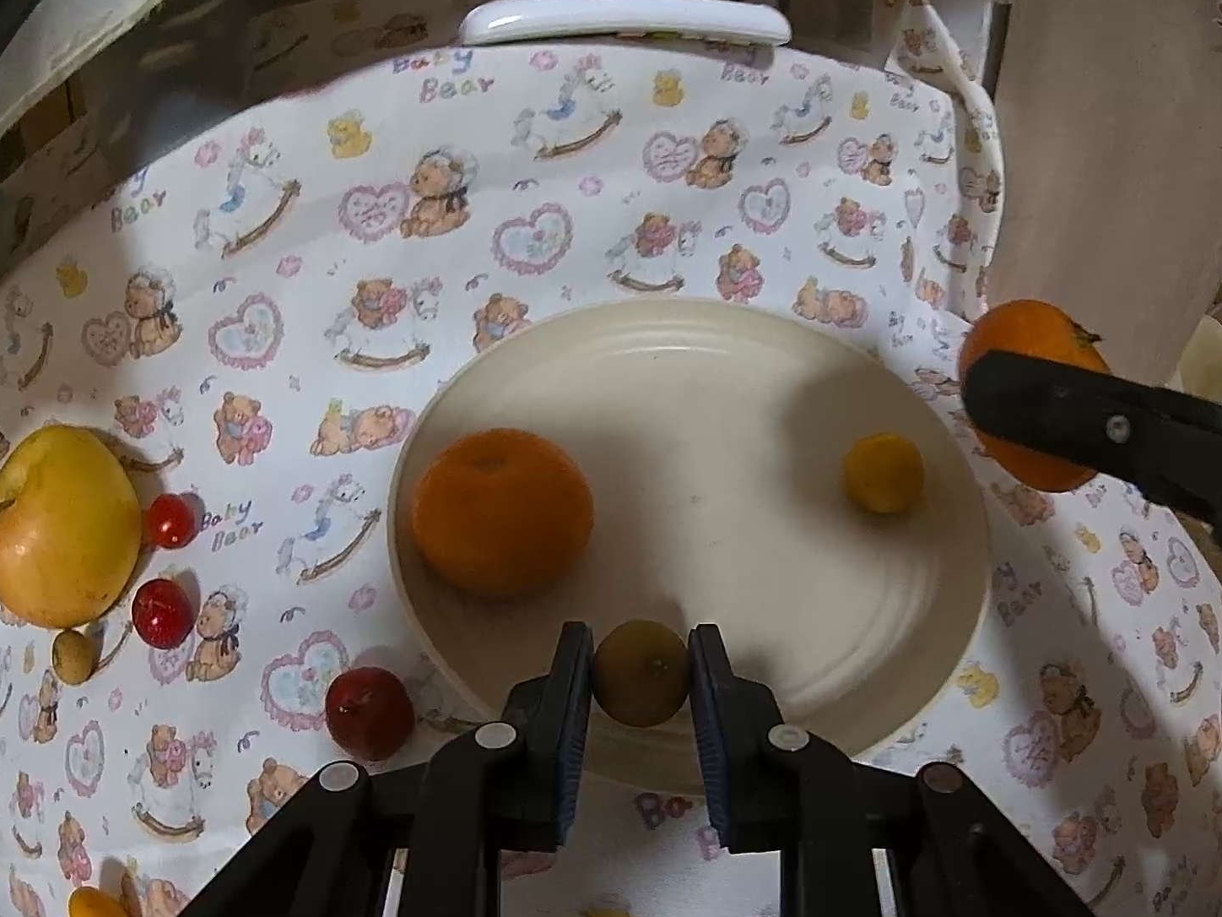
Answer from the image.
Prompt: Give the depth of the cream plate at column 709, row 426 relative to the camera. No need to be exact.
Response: 20 centimetres or so.

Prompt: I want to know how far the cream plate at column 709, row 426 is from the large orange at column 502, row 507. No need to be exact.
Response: Around 10 centimetres, point to point.

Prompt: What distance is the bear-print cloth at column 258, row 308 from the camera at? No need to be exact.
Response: Depth: 16 centimetres.

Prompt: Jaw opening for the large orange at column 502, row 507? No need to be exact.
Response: Looks like 5 centimetres.

